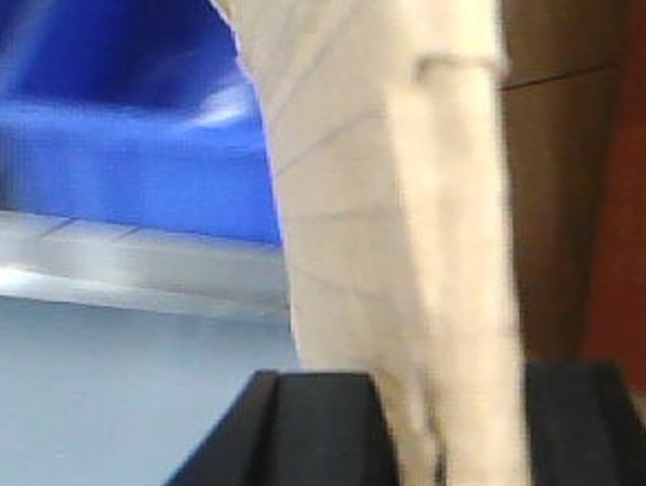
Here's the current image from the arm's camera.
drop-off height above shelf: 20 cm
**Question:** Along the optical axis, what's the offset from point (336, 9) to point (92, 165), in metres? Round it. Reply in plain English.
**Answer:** It's 0.92 m deeper.

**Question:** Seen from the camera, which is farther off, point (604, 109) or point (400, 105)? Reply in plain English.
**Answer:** It would be point (604, 109).

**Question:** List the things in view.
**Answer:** A creased beige item, black gripper fingers, a shiny blue object, a silvery strip, a pale blue-grey surface, and brown and red surfaces.

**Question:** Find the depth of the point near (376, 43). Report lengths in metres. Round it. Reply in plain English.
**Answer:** Approximately 0.08 m.

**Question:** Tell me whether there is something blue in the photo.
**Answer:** Yes, there is something blue in the photo.

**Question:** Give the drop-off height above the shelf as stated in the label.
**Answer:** The drop-off height above the shelf is 20 cm.

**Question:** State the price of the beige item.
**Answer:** Can't tell from the photo.

